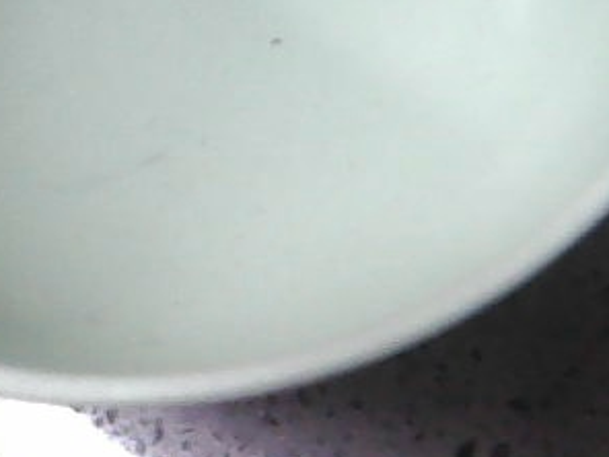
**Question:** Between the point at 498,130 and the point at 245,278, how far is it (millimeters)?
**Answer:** The Euclidean distance from the point at 245,278 to the point at 498,130 measures 44 mm.

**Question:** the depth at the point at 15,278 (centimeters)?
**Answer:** Along the camera's viewing axis, the point at 15,278 is 14.1 cm out.

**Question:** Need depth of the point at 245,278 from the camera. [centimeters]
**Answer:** The estimated depth of the point at 245,278 from the camera is 14.7 cm.

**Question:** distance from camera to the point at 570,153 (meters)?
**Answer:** The camera sees the point at 570,153 at a depth of 0.134 m.

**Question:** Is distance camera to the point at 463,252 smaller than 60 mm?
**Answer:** no

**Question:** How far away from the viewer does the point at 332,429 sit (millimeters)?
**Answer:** Looking through the camera, the point at 332,429 is about 148 mm away.

